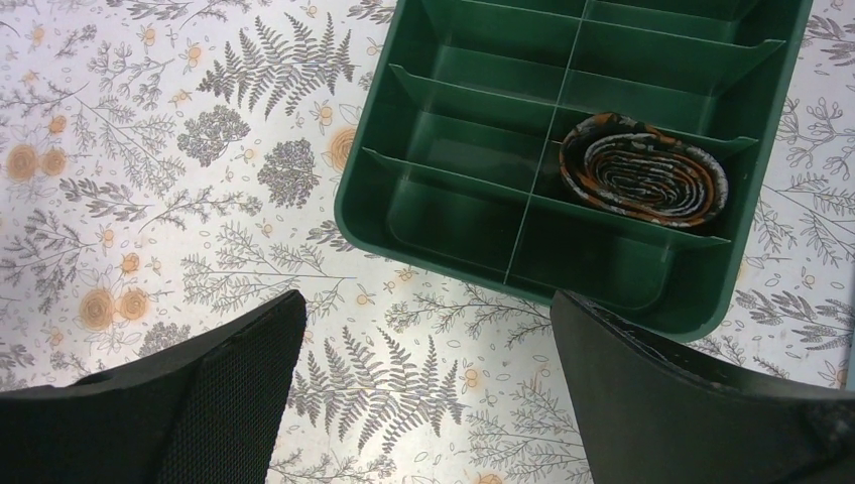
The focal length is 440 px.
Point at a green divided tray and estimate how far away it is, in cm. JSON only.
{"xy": [500, 70], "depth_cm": 35.4}
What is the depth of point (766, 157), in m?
0.236
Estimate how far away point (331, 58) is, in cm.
38.6
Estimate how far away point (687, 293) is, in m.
0.276
